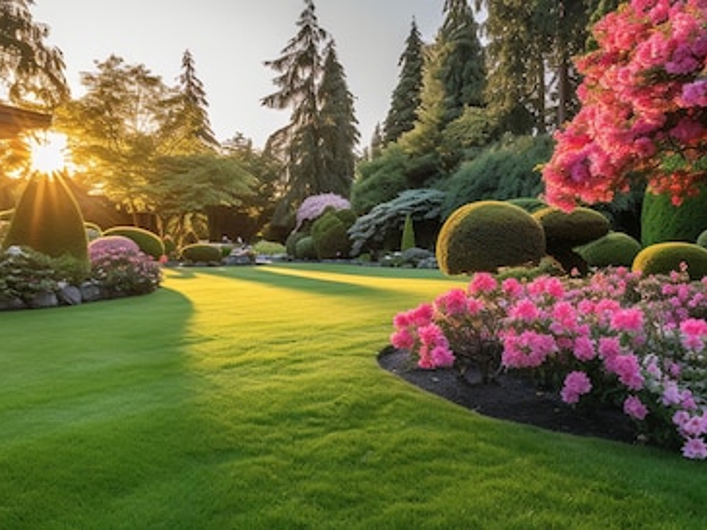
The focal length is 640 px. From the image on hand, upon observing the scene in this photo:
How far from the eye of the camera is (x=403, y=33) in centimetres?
3831

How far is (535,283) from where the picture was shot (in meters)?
4.96

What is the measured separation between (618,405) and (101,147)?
27496 millimetres

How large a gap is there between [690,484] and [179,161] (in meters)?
29.4

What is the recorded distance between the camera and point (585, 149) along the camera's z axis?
6.98 meters

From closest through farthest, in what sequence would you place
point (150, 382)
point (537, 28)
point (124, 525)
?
1. point (124, 525)
2. point (150, 382)
3. point (537, 28)

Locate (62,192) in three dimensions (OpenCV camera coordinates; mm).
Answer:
(-5148, -1289, 11642)

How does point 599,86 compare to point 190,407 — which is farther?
point 599,86

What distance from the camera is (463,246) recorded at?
1244 cm

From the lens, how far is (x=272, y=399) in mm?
3871

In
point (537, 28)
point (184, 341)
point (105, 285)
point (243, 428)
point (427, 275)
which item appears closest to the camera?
point (243, 428)

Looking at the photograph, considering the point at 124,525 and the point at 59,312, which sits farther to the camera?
the point at 59,312

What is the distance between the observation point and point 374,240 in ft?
87.3

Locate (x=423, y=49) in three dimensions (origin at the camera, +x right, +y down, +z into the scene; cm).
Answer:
(417, -1283, 3791)

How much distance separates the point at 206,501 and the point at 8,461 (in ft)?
3.41

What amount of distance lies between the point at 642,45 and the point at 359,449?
4.69 metres

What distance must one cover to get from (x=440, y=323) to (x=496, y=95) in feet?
77.2

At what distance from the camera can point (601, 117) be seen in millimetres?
6495

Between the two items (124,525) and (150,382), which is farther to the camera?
(150,382)

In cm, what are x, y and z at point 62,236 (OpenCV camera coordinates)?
(-491, -47, 1110)

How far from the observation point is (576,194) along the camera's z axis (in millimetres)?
7399

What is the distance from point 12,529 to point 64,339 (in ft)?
13.7

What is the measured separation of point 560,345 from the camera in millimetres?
3473
